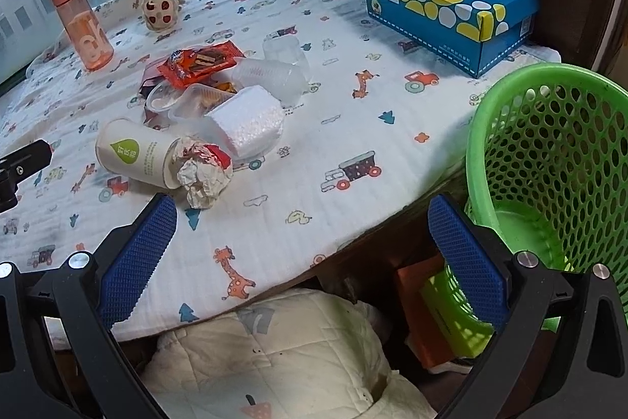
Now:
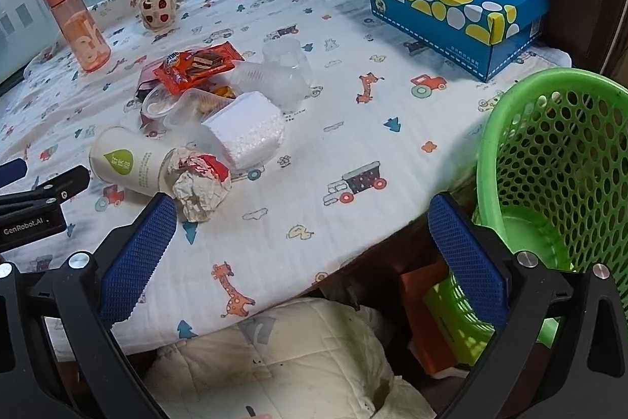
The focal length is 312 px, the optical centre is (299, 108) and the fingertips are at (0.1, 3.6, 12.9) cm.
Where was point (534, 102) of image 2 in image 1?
[523, 95]
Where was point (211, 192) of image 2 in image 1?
[214, 178]
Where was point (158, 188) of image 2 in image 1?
[162, 177]
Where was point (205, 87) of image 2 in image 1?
[208, 83]
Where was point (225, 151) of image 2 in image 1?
[227, 140]
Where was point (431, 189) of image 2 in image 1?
[424, 177]
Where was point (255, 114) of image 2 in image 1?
[256, 105]
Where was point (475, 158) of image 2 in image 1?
[465, 146]
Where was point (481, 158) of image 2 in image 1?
[470, 146]
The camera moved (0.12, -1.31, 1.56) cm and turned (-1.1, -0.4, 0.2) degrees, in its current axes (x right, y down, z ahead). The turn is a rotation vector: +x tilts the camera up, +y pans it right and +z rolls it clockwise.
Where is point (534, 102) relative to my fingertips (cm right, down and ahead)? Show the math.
Match in image 1: (523, 95)
Lens distortion: too large to triangulate
Depth: about 23.3 cm
Right of the camera: about 22.3 cm
Down from the camera: about -0.5 cm
From the fingertips = (right, down, depth) - fingertips = (22.3, -0.5, 23.3) - (0.1, 3.6, 12.9) = (22.2, -4.1, 10.4) cm
Between the fingers? no
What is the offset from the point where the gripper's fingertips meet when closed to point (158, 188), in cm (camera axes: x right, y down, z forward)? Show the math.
Match in image 1: (162, 177)
Lens distortion: too large to triangulate
Depth: about 25.2 cm
Right of the camera: about -12.6 cm
Down from the camera: about 7.2 cm
From the fingertips = (right, down, depth) - fingertips = (-12.6, 7.2, 25.2) - (0.1, 3.6, 12.9) = (-12.7, 3.6, 12.3) cm
Between the fingers? no
